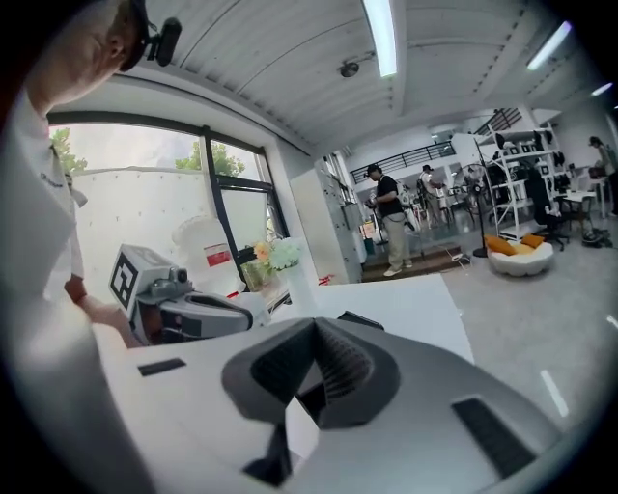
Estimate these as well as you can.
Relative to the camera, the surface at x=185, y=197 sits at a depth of 1.01 meters.
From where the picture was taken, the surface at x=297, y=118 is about 1.86 meters away.
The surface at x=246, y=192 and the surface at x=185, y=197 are 0.78 meters apart.
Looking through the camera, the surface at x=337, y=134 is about 2.46 meters away.
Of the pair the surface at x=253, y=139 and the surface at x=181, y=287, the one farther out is the surface at x=253, y=139.
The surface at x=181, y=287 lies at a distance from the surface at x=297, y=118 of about 2.69 meters.
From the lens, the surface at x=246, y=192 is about 1.69 meters away.
